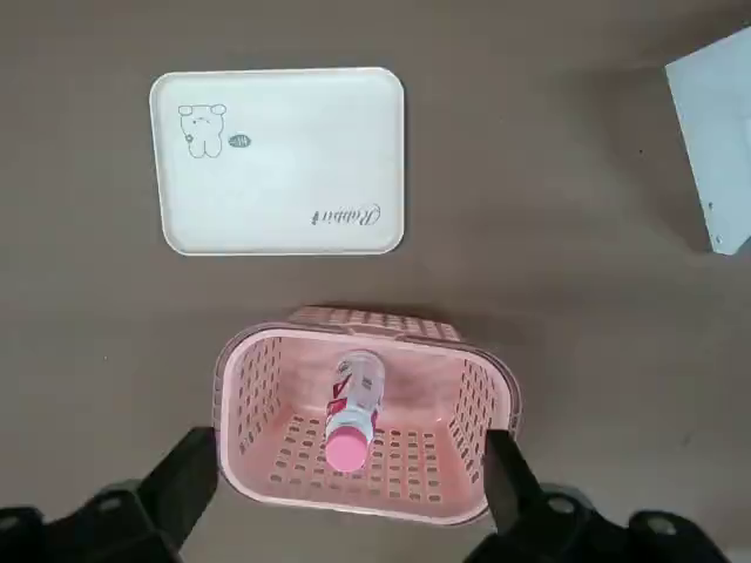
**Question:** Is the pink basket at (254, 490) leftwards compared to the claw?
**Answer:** yes

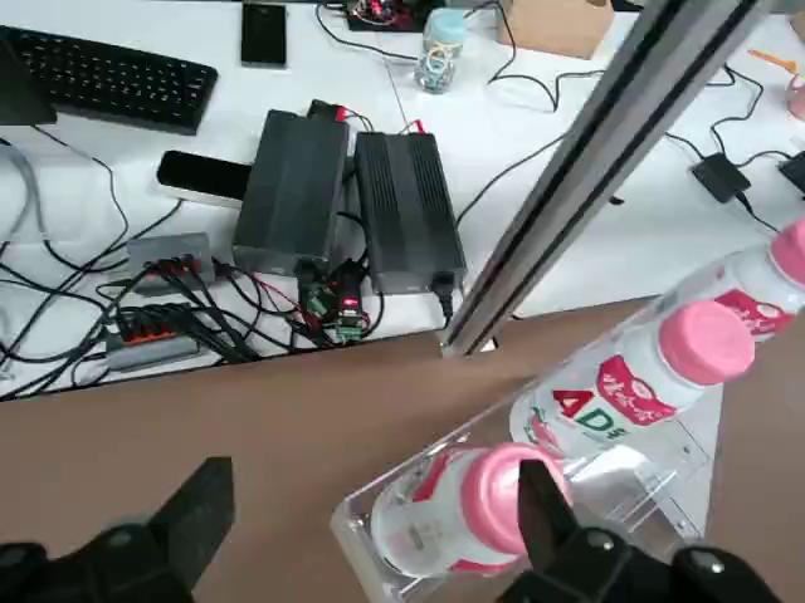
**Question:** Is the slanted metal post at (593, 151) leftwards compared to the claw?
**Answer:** no

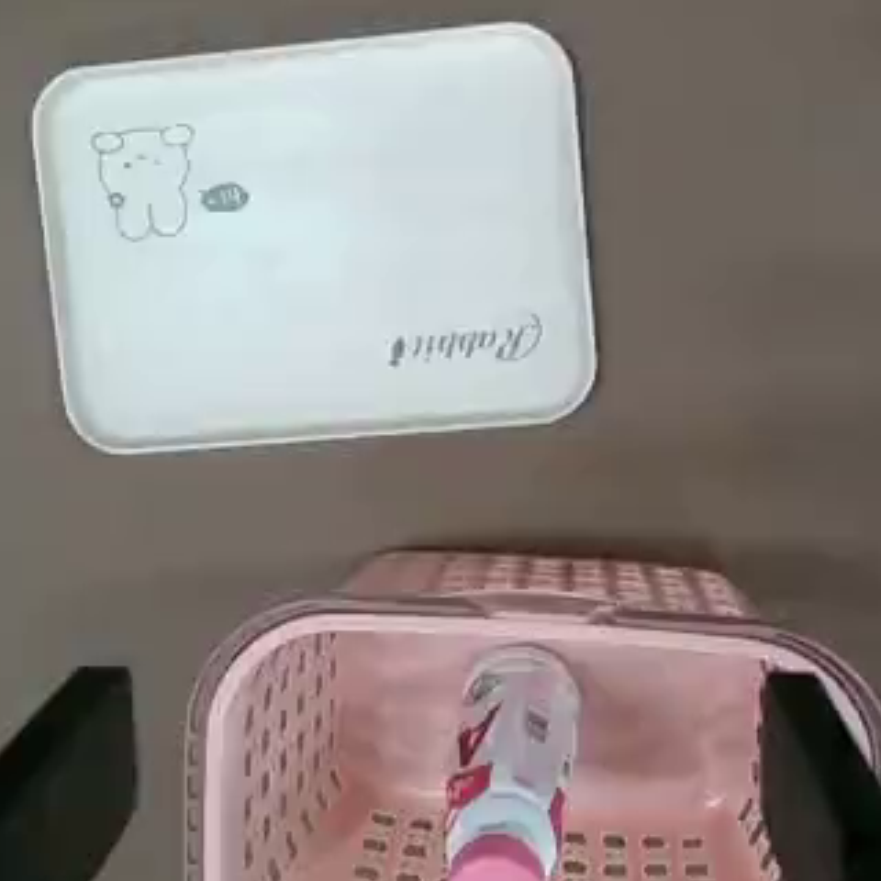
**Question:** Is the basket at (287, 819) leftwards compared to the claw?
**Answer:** yes

